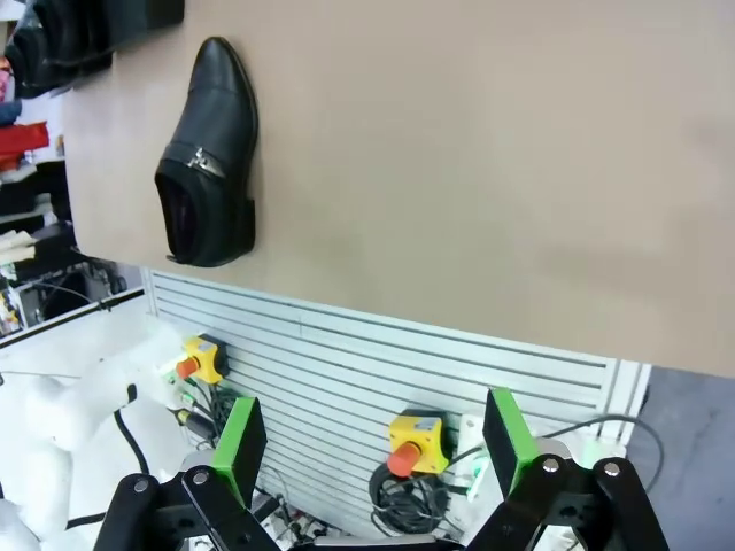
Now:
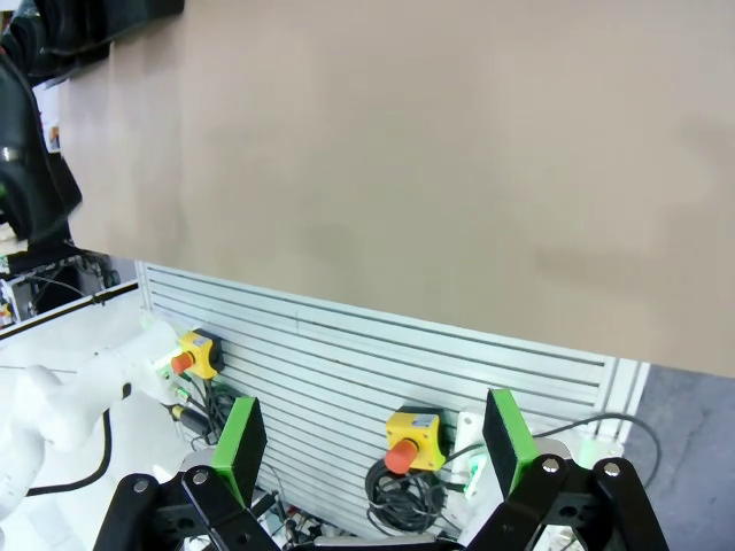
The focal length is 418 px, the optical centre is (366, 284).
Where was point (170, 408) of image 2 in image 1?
[176, 412]
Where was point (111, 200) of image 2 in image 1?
[116, 207]
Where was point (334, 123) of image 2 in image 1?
[332, 129]
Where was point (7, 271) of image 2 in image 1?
[14, 278]
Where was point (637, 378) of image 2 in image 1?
[639, 379]
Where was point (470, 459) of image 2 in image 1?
[473, 462]
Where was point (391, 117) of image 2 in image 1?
[387, 123]
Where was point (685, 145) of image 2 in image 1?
[680, 144]
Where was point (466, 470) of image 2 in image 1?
[469, 472]
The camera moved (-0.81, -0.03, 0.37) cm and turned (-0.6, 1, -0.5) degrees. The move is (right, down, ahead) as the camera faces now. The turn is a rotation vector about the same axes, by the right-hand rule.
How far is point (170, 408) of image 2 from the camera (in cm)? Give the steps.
Match in image 1: (176, 412)
Lens distortion: too large to triangulate
Estimated depth ≈ 102.2 cm
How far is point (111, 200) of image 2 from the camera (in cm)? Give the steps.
Match in image 1: (116, 207)
Lens distortion: too large to triangulate
Estimated depth ≈ 65.6 cm
